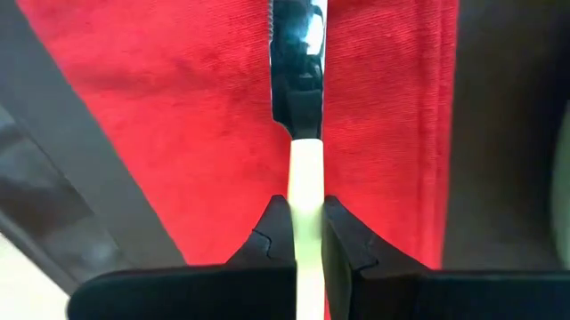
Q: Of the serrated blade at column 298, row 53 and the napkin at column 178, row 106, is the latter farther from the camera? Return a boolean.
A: true
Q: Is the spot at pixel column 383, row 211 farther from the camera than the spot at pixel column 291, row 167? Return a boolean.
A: true
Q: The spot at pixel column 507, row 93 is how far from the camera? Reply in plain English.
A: Roughly 101 millimetres.
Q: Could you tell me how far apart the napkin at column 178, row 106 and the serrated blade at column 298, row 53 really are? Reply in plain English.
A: I'd say 51 millimetres.
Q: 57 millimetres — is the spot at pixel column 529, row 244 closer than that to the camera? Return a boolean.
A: false
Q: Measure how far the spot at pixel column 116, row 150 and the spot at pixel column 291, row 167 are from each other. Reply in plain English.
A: Just about 73 millimetres.
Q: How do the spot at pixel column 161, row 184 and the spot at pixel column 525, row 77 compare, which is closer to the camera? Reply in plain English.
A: It's the spot at pixel column 525, row 77.
